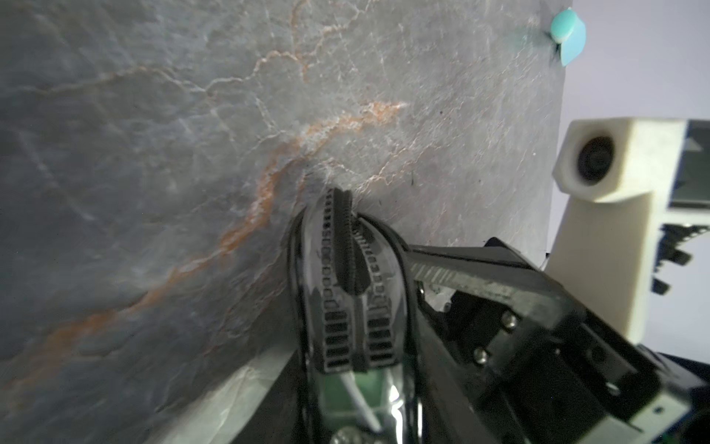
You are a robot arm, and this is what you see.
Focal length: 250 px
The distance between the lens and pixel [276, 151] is 9.7 cm.
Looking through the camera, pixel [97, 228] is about 6.6 cm away.
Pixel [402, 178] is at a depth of 15.5 cm.
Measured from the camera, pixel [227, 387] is 9.5 cm away.
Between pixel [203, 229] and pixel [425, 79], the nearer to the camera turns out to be pixel [203, 229].
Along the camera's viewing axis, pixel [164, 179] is 7.4 cm out.
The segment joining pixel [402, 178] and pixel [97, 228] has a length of 13.4 cm.
